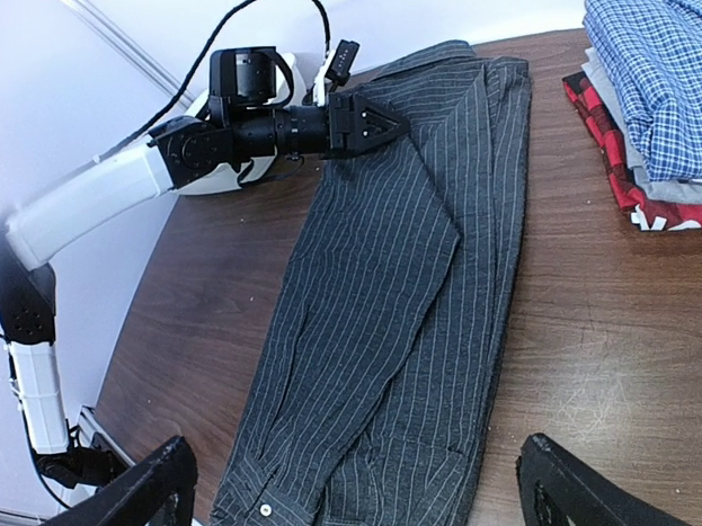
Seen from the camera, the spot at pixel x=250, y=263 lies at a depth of 50.8 cm.
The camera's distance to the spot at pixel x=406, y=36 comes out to 53.5 cm.
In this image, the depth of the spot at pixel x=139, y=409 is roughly 50.5 cm.
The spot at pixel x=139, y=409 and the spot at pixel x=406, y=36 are 72.6 cm apart.
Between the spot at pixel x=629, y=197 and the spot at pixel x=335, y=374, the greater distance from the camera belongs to the spot at pixel x=335, y=374.
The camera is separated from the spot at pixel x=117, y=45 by 64.1 cm.
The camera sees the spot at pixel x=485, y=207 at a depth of 34.1 cm.
